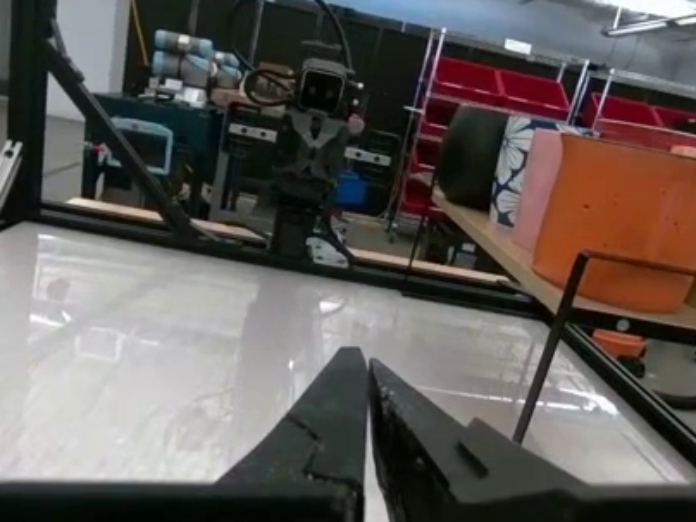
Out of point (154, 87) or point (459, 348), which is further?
point (154, 87)

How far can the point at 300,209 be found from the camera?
751 millimetres

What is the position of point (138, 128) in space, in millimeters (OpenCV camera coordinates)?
(-1008, -637, 2614)

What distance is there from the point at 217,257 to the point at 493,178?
1.205 feet

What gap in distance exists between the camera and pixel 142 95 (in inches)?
108.32

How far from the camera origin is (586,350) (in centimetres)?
70.0

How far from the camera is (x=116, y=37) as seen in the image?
15.997 ft

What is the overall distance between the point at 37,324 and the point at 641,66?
18.303 ft

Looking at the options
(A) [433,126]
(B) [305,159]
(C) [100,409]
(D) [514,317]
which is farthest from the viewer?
(A) [433,126]

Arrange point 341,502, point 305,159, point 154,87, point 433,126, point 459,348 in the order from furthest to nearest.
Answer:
1. point 433,126
2. point 154,87
3. point 459,348
4. point 305,159
5. point 341,502

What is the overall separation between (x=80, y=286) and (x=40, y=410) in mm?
226

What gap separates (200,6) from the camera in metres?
4.58

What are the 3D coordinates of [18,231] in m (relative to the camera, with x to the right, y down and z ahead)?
(-0.417, -0.037, 0.671)

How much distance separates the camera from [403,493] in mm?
78

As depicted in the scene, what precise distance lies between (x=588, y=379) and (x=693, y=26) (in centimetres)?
540.6

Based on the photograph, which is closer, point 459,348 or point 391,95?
point 459,348

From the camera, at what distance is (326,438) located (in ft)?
0.22

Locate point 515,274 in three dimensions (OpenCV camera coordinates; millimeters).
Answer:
(126, 11, 435)

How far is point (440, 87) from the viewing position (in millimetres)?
3949

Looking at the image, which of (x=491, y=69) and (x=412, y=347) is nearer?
(x=412, y=347)

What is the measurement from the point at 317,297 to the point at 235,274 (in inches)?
4.30

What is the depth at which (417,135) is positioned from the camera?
4.41 m

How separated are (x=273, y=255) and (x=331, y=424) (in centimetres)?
69.4
